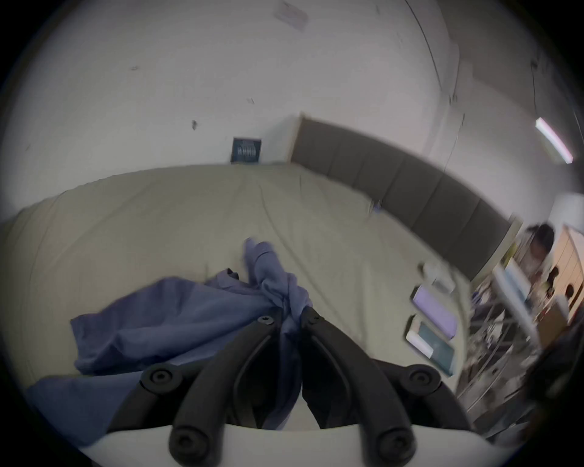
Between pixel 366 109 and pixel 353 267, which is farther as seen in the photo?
pixel 366 109

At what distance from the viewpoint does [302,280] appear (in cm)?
29.6

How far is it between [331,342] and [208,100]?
3.095 ft

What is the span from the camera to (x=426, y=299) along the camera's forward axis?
32.4 cm

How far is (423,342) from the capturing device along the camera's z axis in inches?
8.89

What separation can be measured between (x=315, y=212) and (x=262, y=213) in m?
0.16

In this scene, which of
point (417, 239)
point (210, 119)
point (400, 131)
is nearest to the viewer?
point (417, 239)

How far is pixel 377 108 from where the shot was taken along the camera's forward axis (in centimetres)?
116.8

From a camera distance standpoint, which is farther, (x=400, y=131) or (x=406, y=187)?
(x=400, y=131)

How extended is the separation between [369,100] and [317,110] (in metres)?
0.60

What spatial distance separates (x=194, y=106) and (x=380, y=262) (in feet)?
3.12

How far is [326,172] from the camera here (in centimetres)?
79.8

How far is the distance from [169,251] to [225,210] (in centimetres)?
18.4

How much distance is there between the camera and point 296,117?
0.93 m

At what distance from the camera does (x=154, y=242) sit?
26.3cm

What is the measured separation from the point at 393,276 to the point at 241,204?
0.43 meters

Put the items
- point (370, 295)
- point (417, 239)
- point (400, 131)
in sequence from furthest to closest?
1. point (400, 131)
2. point (417, 239)
3. point (370, 295)

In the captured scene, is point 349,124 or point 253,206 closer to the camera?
point 253,206

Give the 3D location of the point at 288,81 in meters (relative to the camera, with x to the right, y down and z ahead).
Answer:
(-0.023, -0.872, 0.735)

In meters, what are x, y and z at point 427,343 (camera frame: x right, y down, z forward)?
(0.268, 0.215, 0.225)

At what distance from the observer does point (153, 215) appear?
0.32m

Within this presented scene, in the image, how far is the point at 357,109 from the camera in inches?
44.71

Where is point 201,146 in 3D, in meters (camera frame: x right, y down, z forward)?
(-0.450, -0.438, 0.713)
